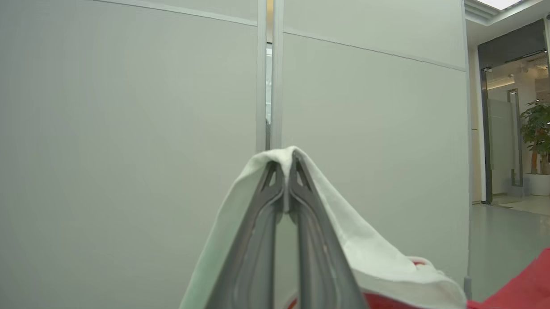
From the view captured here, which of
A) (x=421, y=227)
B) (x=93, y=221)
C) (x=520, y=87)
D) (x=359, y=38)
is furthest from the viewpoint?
(x=520, y=87)

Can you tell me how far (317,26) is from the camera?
0.748 metres

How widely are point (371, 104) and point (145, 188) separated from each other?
2.686 feet

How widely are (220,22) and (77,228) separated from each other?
2.331ft

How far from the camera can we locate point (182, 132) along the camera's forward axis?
63.8cm

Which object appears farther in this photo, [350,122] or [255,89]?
[350,122]

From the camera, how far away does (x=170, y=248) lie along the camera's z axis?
0.632 m

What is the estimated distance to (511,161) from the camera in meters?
3.215

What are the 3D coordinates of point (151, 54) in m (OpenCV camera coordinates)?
(-0.355, -0.288, 0.610)

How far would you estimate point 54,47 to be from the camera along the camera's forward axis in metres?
0.541

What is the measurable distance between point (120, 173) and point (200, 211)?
241 millimetres

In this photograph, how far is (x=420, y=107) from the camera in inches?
35.65

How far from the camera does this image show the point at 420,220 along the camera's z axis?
910 millimetres

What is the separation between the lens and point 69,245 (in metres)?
0.560

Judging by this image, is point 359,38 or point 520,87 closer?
point 359,38

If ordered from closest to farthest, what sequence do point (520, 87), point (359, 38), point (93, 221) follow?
1. point (93, 221)
2. point (359, 38)
3. point (520, 87)

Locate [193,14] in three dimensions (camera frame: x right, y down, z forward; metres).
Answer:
(-0.247, -0.426, 0.640)

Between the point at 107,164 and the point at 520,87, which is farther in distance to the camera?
the point at 520,87

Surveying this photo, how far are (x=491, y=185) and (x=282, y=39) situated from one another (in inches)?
167.62

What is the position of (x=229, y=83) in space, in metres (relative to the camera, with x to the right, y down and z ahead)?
(-0.141, -0.224, 0.675)

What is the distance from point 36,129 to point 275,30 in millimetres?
732

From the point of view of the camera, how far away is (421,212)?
913mm

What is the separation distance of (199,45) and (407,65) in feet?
2.701
